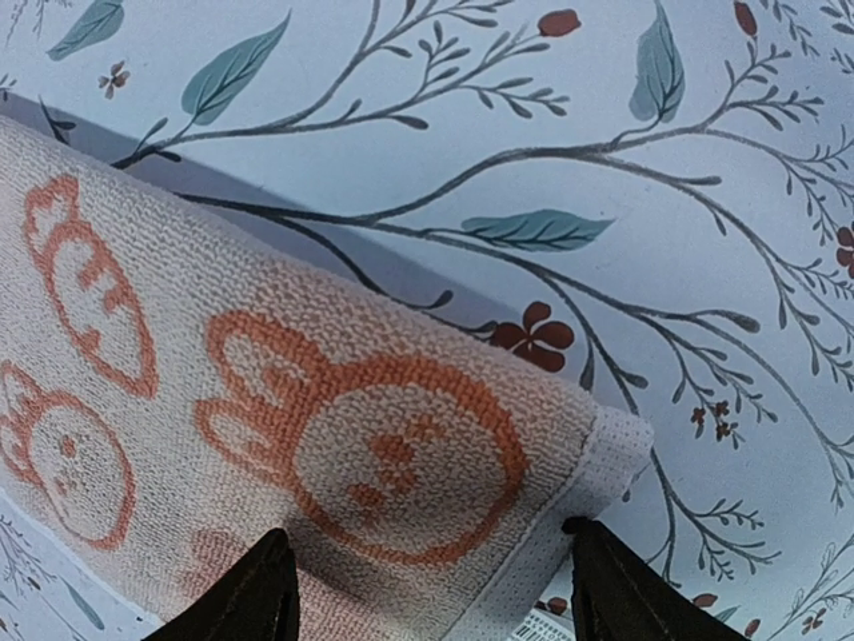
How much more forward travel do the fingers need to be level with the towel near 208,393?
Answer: Approx. 0.9 cm.
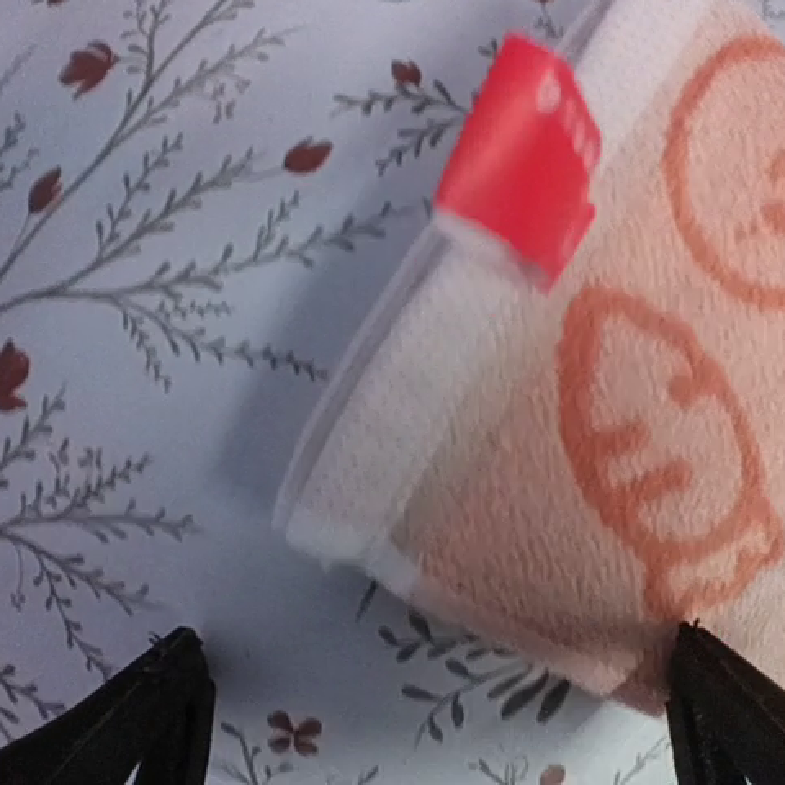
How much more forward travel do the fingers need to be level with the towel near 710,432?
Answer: Approx. 1.5 cm.
